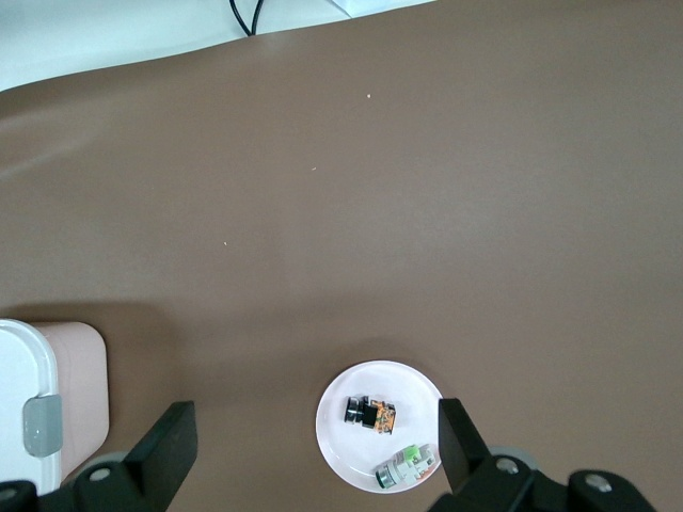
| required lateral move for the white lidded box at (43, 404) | left |
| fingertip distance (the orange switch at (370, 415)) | 41.9 centimetres |
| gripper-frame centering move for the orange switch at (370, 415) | 5.0 centimetres right, 19.6 centimetres down |
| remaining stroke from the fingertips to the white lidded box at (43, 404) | 28.1 centimetres |
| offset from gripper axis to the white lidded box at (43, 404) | 32.2 centimetres left, 13.8 centimetres down |
